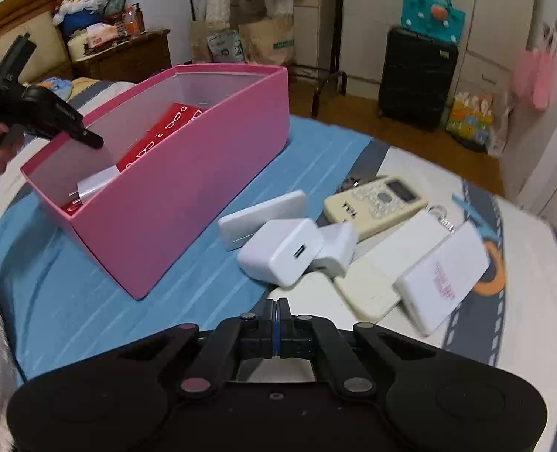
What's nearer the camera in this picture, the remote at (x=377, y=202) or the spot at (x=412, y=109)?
The remote at (x=377, y=202).

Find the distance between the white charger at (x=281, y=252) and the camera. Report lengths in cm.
19.3 cm.

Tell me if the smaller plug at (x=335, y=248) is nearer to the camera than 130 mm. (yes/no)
No.

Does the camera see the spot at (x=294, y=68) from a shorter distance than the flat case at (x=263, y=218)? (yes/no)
No.

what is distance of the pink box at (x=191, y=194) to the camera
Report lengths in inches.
9.0 in.

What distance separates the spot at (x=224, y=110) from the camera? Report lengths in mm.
229 mm.

